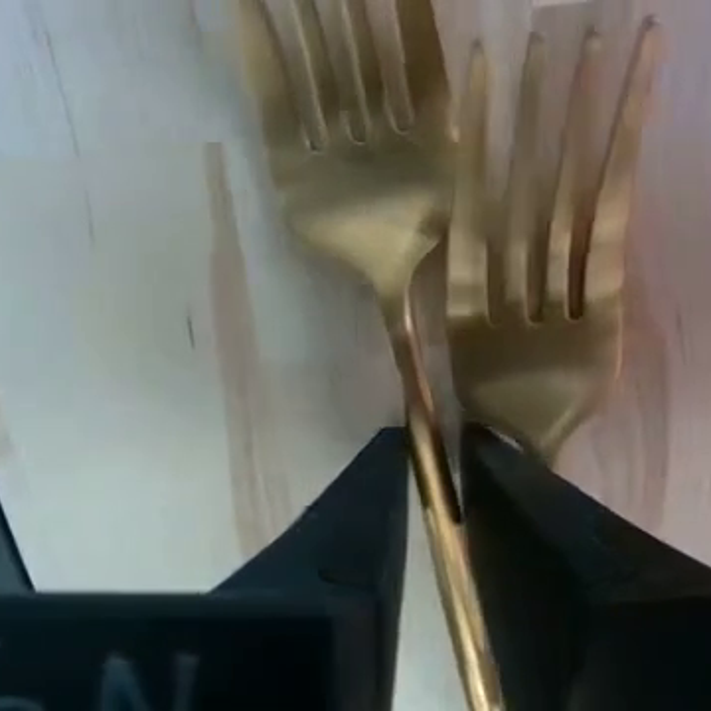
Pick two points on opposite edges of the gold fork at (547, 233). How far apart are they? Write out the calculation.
True size ≈ 2.4 cm
Edge pixels: (453, 222), (624, 243)
Size in the image = √((624 − 453)² + (243 − 222)²) = 172 px
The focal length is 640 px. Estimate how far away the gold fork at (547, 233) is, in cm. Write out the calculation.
Depth = focal length × true size / size in the image = 640 × 2.4 / 172 = 8.9 cm
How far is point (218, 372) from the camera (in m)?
0.102
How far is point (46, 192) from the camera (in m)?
0.095
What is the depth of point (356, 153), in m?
0.084
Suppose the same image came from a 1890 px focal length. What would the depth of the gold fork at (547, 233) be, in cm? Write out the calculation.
Depth = focal length × true size / size in the image = 1890 × 2.4 / 172 = 26.4 cm
